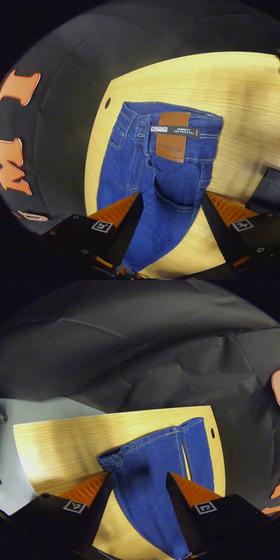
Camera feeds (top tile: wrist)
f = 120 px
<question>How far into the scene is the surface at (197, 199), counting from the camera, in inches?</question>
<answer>4.4 inches</answer>
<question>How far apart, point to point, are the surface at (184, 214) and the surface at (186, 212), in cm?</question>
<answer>0.6 centimeters</answer>
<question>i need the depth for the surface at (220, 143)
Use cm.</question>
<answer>11.1 centimeters</answer>
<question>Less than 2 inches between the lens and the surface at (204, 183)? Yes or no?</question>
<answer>no</answer>
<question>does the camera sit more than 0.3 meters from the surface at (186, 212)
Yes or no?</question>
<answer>no</answer>
